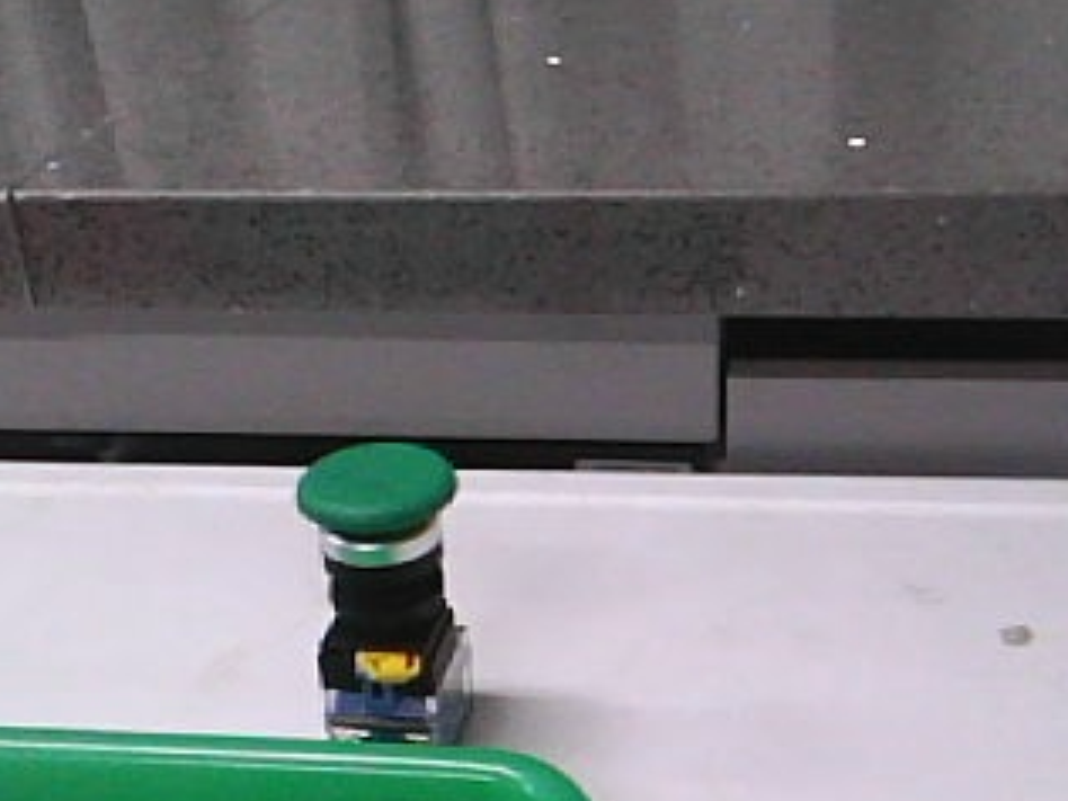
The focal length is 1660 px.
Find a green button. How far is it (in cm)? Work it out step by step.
Location: (370, 491)
Endpoints: (299, 491), (454, 491)
Apparent span = 454 - 299 = 155 px
Physical span ≈ 3.6 cm
Depth = focal length · physical span / apparent span = 1660 · 3.6 / 155 = 38.6 cm
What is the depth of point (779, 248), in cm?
49.8
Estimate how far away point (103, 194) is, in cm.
52.8
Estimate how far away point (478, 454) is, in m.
0.571
